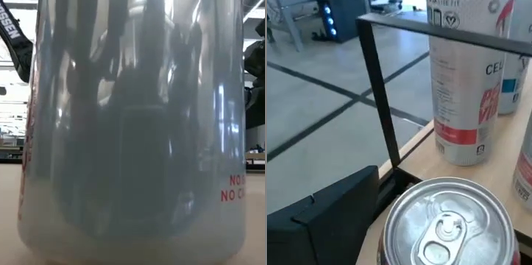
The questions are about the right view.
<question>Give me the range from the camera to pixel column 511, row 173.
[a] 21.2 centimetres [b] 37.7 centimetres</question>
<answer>[a]</answer>
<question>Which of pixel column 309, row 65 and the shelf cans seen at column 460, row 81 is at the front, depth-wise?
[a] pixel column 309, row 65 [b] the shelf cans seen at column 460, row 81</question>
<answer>[b]</answer>
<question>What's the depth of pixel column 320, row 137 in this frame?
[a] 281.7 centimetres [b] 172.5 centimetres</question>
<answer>[b]</answer>
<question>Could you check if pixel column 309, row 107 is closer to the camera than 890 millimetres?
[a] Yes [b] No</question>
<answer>[b]</answer>
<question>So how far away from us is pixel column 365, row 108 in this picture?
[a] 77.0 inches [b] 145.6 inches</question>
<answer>[a]</answer>
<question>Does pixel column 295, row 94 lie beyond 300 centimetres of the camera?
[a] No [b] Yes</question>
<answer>[a]</answer>
